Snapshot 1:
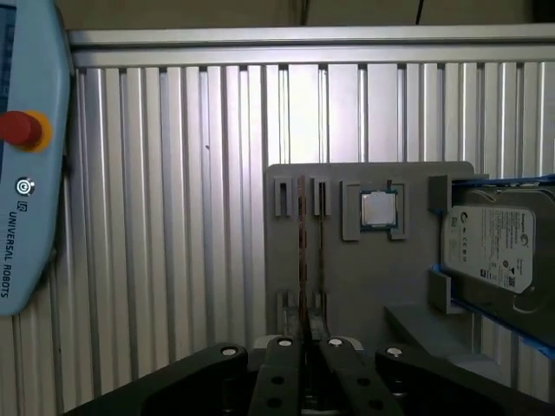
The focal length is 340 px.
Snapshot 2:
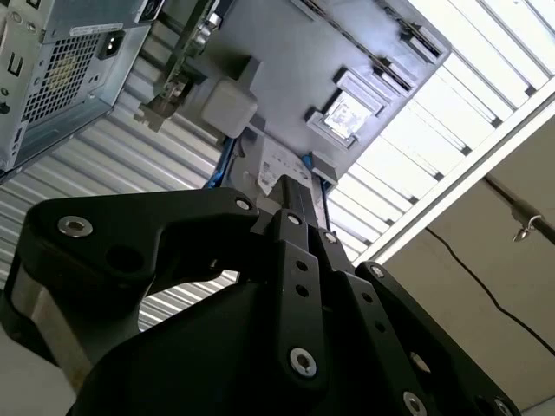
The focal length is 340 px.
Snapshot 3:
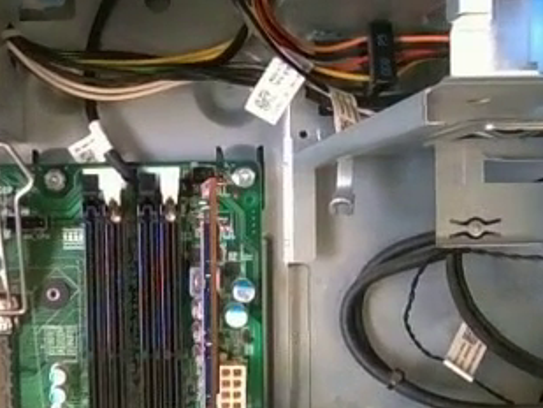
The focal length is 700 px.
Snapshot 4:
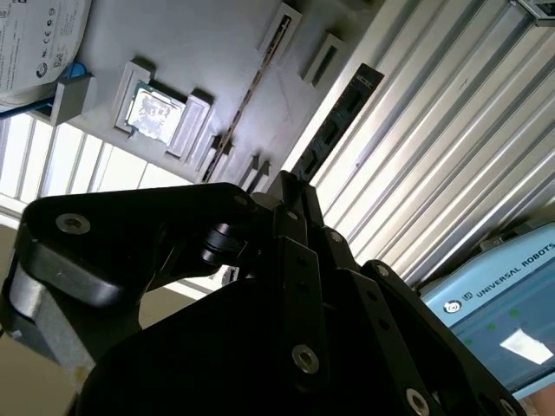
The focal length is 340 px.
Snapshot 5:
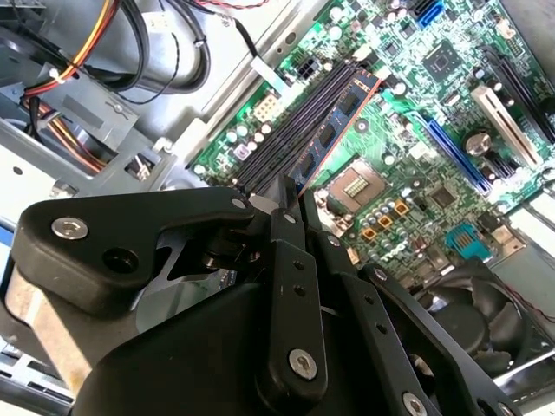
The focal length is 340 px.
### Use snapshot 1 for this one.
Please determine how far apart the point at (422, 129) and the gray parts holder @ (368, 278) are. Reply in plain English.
The direct distance between the point at (422, 129) and the gray parts holder @ (368, 278) works out to 15.7 cm.

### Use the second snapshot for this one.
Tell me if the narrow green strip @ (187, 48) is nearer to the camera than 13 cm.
no

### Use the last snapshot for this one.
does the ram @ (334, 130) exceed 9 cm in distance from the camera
yes

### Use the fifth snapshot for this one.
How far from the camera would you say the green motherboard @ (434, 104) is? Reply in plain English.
The range from the camera to the green motherboard @ (434, 104) is 26.9 cm.

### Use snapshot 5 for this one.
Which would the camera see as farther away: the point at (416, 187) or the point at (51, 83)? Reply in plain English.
Comparing the point at (51, 83) and the point at (416, 187), the more distant object is the point at (416, 187).

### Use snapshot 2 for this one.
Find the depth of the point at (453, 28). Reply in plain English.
Along the camera's viewing axis, the point at (453, 28) is 31.4 cm out.

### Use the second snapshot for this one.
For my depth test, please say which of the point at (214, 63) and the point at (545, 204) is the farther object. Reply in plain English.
Of the point at (214, 63) and the point at (545, 204), the camera is farther from the point at (545, 204).

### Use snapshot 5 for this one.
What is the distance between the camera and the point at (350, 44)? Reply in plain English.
The point at (350, 44) is at a depth of 24.7 cm.

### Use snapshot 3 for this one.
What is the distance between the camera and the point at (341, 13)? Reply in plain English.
The point at (341, 13) sits 24.5 cm from the camera.

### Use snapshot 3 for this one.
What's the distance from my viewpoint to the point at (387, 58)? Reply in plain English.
Relative to the camera, the point at (387, 58) sits at a depth of 25.3 cm.

